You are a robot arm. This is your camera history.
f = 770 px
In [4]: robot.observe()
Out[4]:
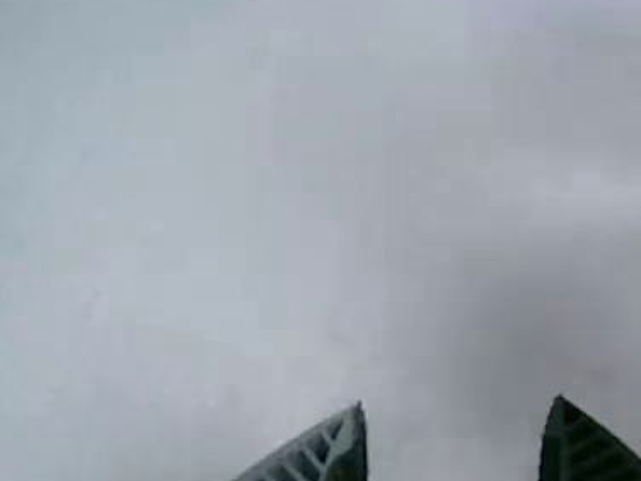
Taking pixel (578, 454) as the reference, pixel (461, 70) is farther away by 20.6 centimeters.
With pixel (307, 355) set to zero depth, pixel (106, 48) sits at 16.0 centimeters.
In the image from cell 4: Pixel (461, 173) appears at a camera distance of 28.0 centimeters.
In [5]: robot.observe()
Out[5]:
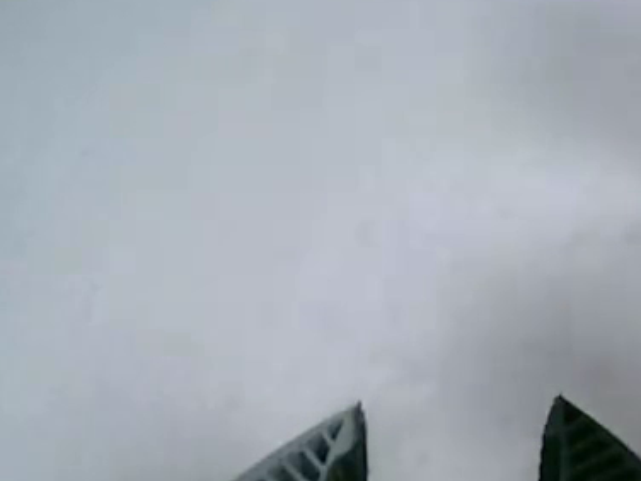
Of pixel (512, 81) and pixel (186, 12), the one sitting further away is pixel (186, 12).
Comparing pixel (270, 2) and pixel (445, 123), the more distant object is pixel (270, 2).
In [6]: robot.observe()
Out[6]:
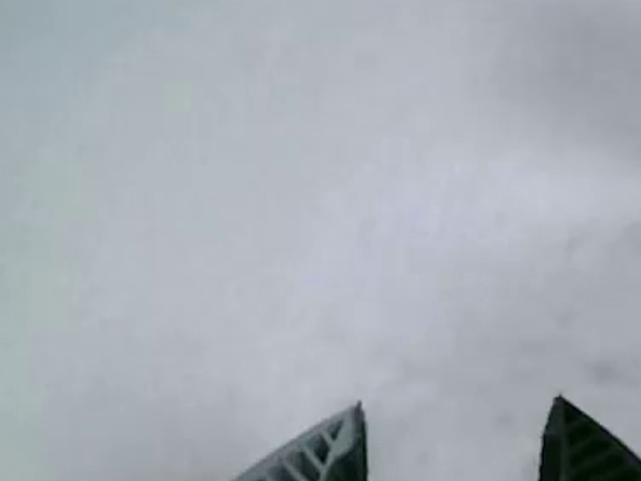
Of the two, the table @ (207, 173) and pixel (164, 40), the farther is pixel (164, 40).
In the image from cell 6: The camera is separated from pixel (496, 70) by 31.0 centimeters.
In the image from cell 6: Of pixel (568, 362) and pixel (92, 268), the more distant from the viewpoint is pixel (92, 268).
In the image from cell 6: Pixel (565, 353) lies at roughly 21.8 centimeters from the camera.
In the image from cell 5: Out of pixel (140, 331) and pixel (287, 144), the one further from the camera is pixel (287, 144).
